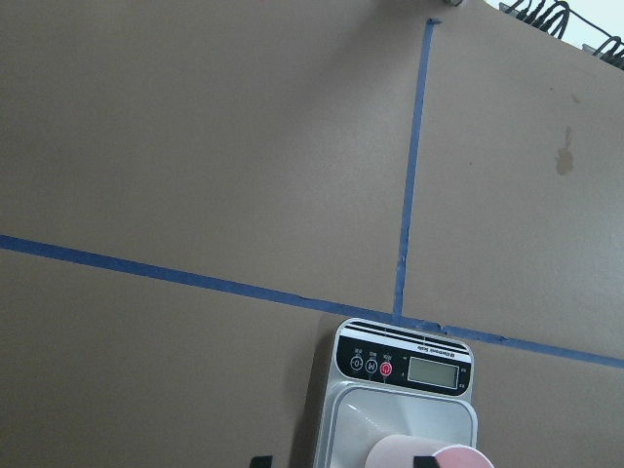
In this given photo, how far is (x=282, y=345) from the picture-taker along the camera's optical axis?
39.5cm

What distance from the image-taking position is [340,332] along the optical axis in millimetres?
399

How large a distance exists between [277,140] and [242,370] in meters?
0.208

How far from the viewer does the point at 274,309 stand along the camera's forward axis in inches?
15.66

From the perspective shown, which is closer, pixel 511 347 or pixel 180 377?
pixel 180 377

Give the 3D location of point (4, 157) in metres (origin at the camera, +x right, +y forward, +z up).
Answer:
(-0.234, 0.343, 0.060)

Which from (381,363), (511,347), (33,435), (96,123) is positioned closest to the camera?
(33,435)

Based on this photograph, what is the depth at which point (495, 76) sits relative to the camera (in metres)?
0.541

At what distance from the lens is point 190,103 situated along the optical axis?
15.84 inches

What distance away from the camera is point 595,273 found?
21.46 inches

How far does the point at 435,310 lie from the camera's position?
456 mm

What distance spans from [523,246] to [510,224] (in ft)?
0.094

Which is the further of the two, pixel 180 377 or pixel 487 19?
pixel 487 19

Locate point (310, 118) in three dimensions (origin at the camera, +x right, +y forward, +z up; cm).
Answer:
(-0.2, 44.3, 11.5)

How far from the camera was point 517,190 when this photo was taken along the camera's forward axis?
523mm

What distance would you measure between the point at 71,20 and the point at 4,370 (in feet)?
0.927

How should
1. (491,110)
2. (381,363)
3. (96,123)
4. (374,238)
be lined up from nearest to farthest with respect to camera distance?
(96,123), (381,363), (374,238), (491,110)

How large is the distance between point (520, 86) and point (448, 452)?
0.439 metres

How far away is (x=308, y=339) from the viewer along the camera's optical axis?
0.404 metres

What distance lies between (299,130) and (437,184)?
16.0 cm

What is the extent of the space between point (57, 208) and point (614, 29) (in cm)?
83.4

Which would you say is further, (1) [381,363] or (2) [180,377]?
(1) [381,363]

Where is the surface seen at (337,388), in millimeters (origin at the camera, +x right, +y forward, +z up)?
(22, 385, -129)
